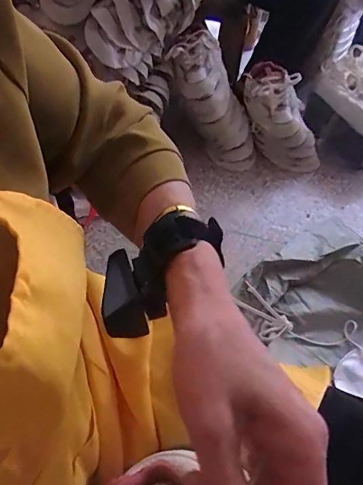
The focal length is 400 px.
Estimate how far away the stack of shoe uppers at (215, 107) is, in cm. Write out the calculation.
Endpoints: (186, 31), (241, 171)
True size ≈ 37.4 cm
Size in pixels = √((241 − 186)² + (171 − 31)²) = 150 px
Depth = focal length × true size ÷ size in pixels = 400 × 37.4 ÷ 150 = 99.7 cm
